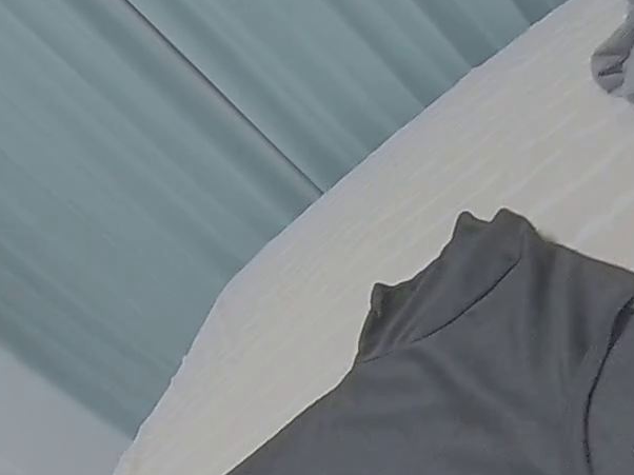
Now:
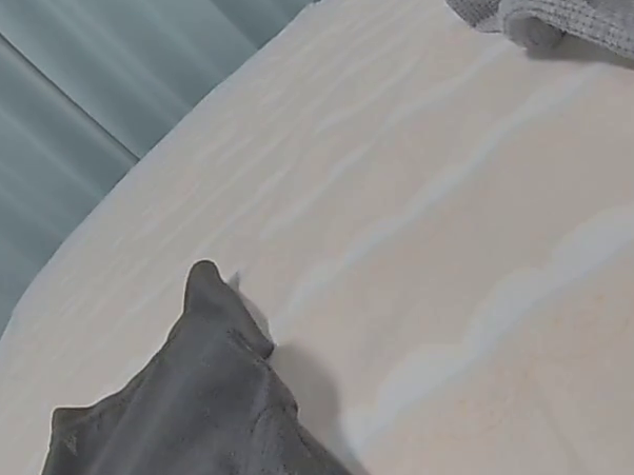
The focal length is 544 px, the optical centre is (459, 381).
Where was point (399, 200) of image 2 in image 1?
[578, 175]
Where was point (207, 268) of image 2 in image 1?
[468, 215]
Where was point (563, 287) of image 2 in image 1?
out of view
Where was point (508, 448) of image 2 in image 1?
[628, 232]
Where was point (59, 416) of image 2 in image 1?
[377, 288]
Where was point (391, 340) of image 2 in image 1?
[581, 218]
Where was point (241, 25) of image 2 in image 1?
[410, 87]
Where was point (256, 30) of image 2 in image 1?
[421, 90]
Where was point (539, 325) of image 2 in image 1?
out of view
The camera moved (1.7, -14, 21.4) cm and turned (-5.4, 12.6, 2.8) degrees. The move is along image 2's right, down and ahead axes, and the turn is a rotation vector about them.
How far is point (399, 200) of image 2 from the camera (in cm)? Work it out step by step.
In image 1: (578, 175)
Lens distortion: too large to triangulate
Depth ≈ 19.7 cm
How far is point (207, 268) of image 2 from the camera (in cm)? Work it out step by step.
In image 1: (468, 215)
Lens distortion: too large to triangulate
Depth ≈ 24.1 cm
